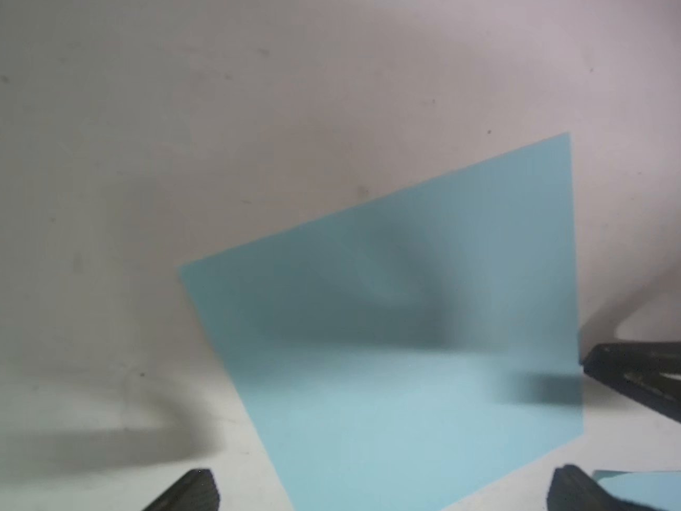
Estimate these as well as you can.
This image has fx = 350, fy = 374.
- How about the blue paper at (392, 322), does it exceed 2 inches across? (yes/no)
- yes
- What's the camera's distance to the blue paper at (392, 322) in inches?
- Roughly 4.4 inches.
